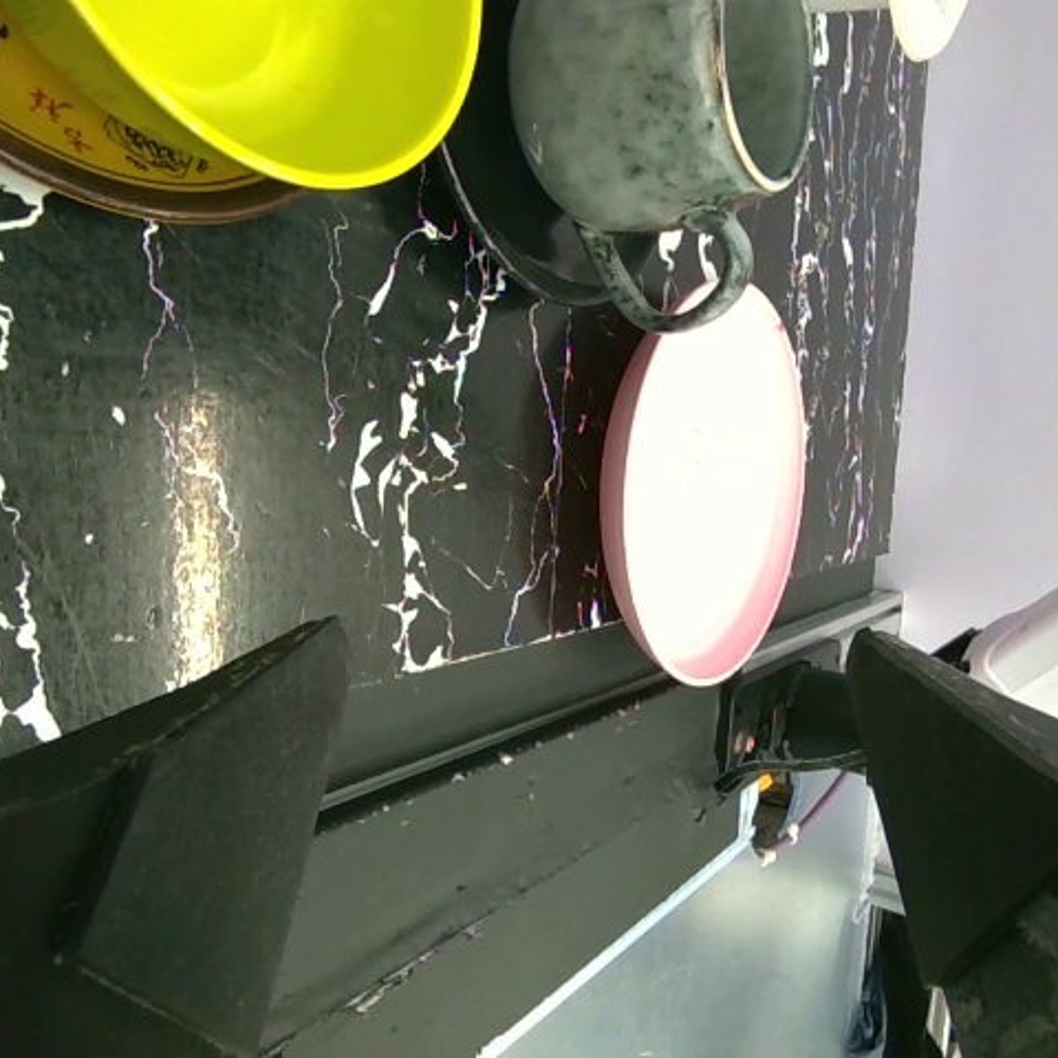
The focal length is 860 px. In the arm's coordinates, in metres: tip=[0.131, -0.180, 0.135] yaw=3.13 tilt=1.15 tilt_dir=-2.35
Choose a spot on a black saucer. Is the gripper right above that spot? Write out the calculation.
Black saucer: pixel (530, 236)
Spot straight below the gripper: (178, 566)
Offset right in the image ≈ 0.131 m
Offset up in the image ≈ 0.102 m
Image right, in the arm's axes = (cos(yaw), sin(yaw)) = (cos(3.13), sin(3.13)) = (-1.000, 0.012)
Image up, in the arm's axes = (-sin(yaw), cos(yaw)) = (-0.012, -1.000)
Move = offset right × image right + offset up × image up = 0.131 × (-1.000, 0.012) + 0.102 × (-0.012, -1.000) = (-0.132, -0.100) m
Target = tip + move = (0.131, -0.180) + (-0.132, -0.100) = (-0.001, -0.280) m
Length of the move = √((-0.132)² + (-0.100)²) = 0.166 m
Lined up (within 0.02 m)? 0.166 ≥ 0.02, so no
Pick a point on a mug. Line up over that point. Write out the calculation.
Mug: pixel (662, 111)
Spot straight below the gripper: (178, 566)
Offset right in the image ≈ 0.113 m
Offset up in the image ≈ 0.128 m
Image right, in the arm's axes = (cos(yaw), sin(yaw)) = (cos(3.13), sin(3.13)) = (-1.000, 0.012)
Image up, in the arm's axes = (-sin(yaw), cos(yaw)) = (-0.012, -1.000)
Move = offset right × image right + offset up × image up = 0.113 × (-1.000, 0.012) + 0.128 × (-0.012, -1.000) = (-0.115, -0.127) m
Target = tip + move = (0.131, -0.180) + (-0.115, -0.127) = (0.016, -0.307) m
Length of the move = √((-0.115)² + (-0.127)²) = 0.171 m
Lined up to begin with (within 0.02 m)? 0.171 ≥ 0.02, so no
